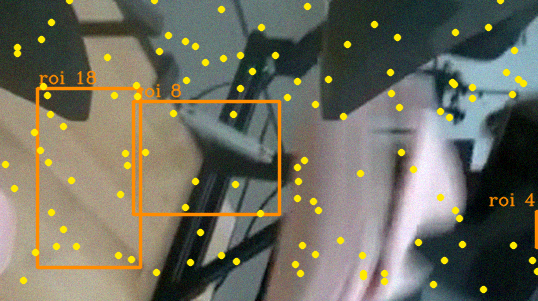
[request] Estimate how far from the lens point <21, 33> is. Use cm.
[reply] 8.0 centimetres
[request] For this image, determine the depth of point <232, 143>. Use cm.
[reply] 73.2 centimetres
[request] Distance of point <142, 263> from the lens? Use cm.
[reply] 62.5 centimetres
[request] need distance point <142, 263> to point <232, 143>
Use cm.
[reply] 21.5 centimetres
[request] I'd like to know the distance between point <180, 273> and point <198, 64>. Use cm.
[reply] 30.2 centimetres
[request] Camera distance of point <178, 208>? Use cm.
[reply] 70.6 centimetres
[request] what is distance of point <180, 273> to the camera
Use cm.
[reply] 68.4 centimetres
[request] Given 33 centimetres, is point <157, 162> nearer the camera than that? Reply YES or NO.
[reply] NO
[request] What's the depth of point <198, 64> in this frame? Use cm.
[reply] 74.4 centimetres
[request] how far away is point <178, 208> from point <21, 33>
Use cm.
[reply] 64.0 centimetres
